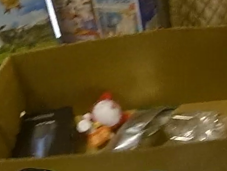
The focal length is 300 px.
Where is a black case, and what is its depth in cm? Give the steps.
Pixel: (45, 132)
Opposite edges: (16, 138), (76, 128)
Span in the image = √((76 − 16)² + (138 − 128)²) = 61 px
True span ≈ 8.6 cm
Distance from the camera = focal length × true span / span in the image = 300 × 8.6 / 61 = 42.3 cm
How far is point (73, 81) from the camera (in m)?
0.442
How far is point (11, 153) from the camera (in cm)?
39.1
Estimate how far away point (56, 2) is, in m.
0.643
